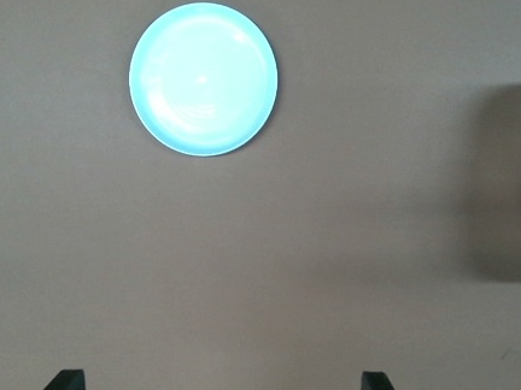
Q1. 0.4m wide hole, the light blue plate located at (x=204, y=69) pass or not
Return a boolean.
A1. True

